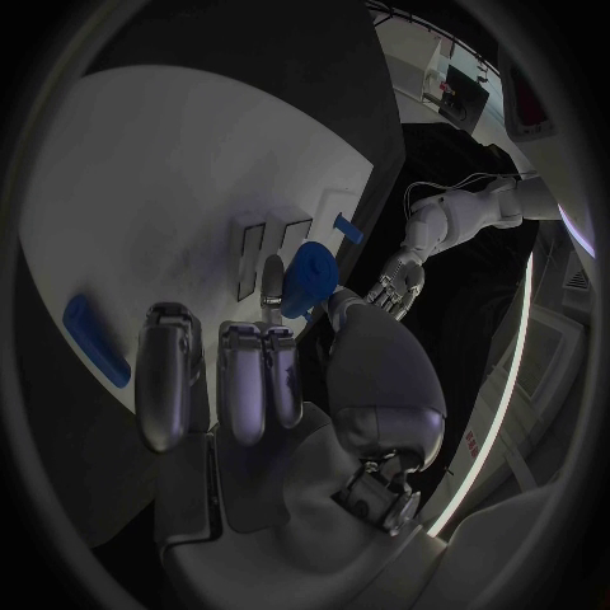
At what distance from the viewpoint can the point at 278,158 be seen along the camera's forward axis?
99 mm

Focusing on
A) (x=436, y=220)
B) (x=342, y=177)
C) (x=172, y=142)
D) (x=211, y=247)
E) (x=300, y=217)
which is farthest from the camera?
(x=436, y=220)

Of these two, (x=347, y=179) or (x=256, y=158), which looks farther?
(x=347, y=179)

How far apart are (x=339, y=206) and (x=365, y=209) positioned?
0.19m

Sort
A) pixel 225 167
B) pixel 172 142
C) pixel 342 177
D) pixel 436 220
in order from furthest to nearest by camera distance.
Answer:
pixel 436 220
pixel 342 177
pixel 225 167
pixel 172 142

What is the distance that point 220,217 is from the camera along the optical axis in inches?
3.58

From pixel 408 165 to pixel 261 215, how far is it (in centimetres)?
113.2

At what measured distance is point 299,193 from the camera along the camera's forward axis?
139 millimetres

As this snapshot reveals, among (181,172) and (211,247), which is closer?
(181,172)

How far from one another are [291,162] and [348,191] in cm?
14.5

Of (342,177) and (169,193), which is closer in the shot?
(169,193)

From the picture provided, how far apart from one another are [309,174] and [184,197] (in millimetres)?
107

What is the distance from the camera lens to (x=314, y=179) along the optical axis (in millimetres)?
144

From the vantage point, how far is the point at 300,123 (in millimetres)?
93

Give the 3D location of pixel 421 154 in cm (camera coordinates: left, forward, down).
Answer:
(-76.1, 74.3, -75.5)

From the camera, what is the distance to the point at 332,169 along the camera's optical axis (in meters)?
0.16

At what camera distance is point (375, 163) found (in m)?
0.25

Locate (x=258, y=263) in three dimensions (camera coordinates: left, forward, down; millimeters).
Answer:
(33, 131, -26)

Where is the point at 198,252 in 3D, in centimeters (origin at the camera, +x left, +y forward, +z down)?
(6.2, 9.1, -2.5)

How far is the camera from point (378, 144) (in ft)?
0.70

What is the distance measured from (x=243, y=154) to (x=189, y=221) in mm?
42

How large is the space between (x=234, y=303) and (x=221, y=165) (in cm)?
9.9

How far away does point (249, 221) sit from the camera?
0.11 meters
